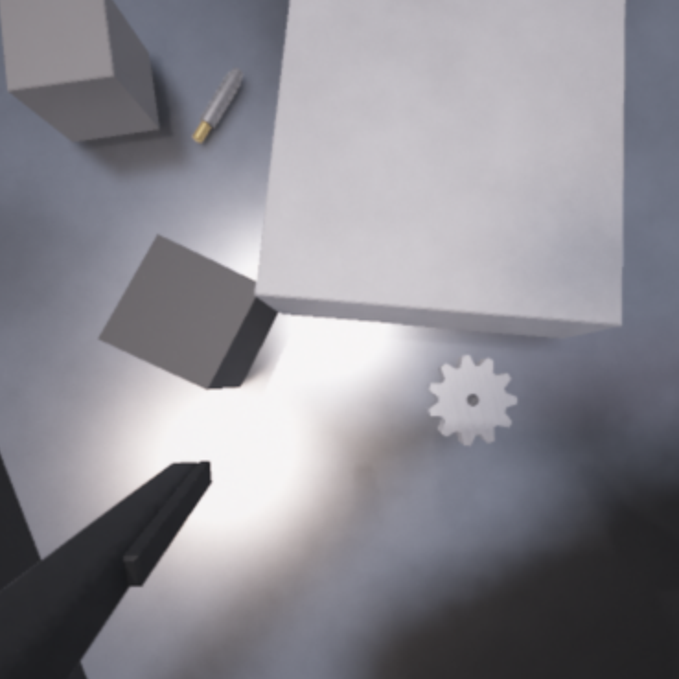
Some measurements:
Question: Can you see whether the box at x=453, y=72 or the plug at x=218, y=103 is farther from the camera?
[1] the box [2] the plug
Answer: 2

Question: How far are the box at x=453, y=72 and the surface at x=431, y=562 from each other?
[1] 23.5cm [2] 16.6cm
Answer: 1

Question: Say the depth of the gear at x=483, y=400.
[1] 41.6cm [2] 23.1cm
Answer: 2

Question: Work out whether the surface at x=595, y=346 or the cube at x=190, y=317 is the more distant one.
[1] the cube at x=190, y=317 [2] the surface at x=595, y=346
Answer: 2

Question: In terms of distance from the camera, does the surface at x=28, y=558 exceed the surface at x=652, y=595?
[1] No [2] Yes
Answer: 2

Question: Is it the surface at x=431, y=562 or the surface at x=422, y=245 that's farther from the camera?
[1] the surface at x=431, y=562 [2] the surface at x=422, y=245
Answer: 1

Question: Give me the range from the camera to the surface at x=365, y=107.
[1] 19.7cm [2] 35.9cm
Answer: 1

